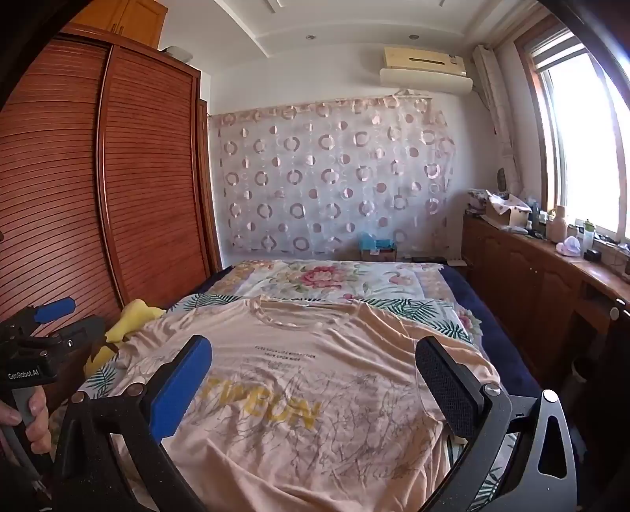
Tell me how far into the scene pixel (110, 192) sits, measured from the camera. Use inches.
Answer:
27.1 inches
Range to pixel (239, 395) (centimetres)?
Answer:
29.1 centimetres
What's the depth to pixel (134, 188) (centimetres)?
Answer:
81.8 centimetres
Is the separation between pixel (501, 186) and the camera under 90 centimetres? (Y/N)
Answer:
N
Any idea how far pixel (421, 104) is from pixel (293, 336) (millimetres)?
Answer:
2241 millimetres
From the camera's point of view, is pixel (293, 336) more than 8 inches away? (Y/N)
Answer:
Y
